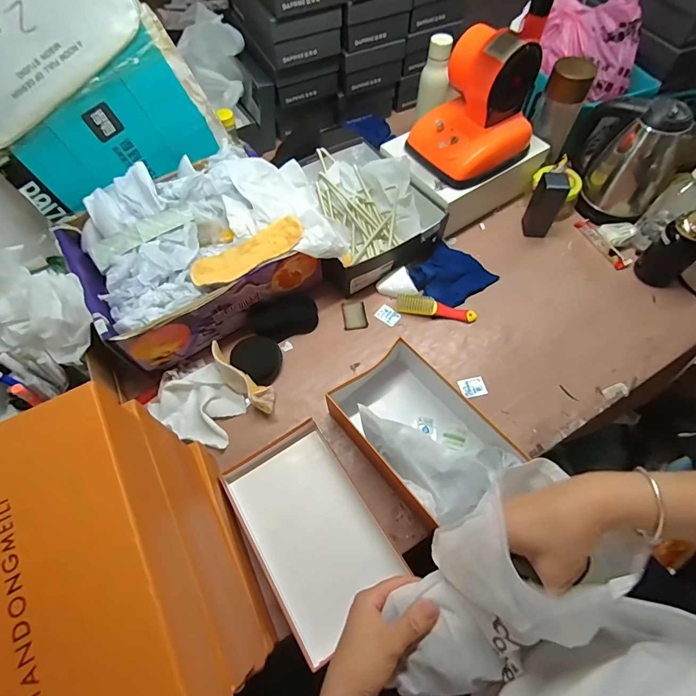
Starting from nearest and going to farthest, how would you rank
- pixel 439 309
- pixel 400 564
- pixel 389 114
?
pixel 400 564 → pixel 439 309 → pixel 389 114

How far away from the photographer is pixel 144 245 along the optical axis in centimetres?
71.4

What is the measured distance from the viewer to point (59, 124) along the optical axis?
2.184 ft

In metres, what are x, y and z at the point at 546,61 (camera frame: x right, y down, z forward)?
(0.458, -0.659, 0.914)

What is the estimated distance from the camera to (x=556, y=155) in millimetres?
912

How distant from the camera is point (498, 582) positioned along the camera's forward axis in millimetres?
317

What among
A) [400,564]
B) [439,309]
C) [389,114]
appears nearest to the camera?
[400,564]

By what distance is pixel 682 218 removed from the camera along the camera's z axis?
28.45 inches

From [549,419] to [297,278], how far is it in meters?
0.520

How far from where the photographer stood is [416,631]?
35.9 cm

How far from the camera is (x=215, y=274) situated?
2.202 ft

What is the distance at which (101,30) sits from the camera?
0.630 meters

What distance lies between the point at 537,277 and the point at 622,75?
0.480 meters

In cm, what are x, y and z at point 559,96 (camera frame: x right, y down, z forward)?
(42.9, -50.9, 80.3)

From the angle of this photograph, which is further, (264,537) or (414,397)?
(414,397)

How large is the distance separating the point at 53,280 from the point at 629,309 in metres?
1.013

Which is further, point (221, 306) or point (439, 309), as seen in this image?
point (439, 309)

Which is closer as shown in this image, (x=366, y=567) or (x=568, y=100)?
(x=366, y=567)

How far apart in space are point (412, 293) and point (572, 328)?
1.046 ft

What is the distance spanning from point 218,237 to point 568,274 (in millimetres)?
711

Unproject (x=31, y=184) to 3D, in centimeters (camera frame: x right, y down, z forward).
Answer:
(-55.1, -28.5, 68.9)

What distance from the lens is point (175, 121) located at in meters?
0.746

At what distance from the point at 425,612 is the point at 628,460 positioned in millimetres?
963
